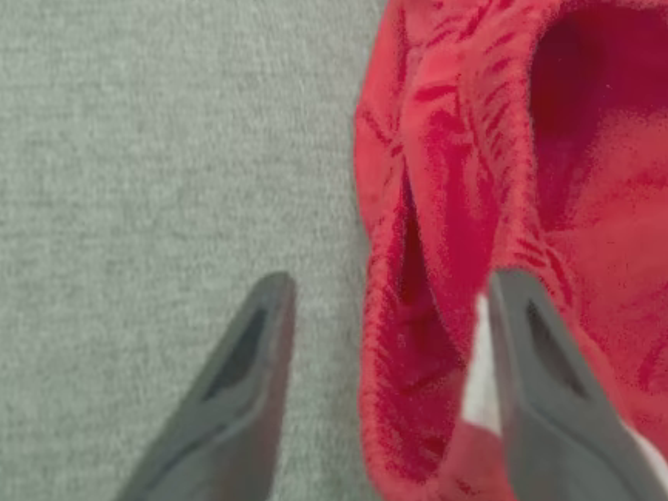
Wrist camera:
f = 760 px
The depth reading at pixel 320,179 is 173 millimeters.
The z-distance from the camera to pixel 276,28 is 204 millimeters.
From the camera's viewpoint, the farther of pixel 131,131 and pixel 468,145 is pixel 131,131.
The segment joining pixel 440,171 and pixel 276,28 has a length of 78 millimeters.
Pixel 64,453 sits 132 millimeters from the camera.
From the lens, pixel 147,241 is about 159 millimeters away.
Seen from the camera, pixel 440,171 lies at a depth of 152 millimeters.
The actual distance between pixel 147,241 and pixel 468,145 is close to 69 millimeters.
